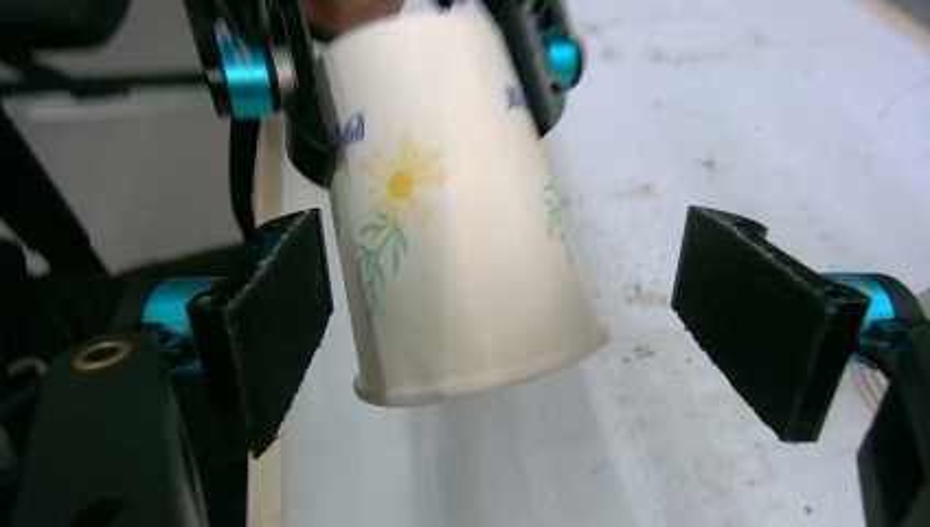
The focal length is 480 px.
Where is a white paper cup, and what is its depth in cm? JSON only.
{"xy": [472, 306], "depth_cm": 9.3}
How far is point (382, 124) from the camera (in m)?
0.100
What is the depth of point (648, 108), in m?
0.327
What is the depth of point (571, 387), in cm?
20.9
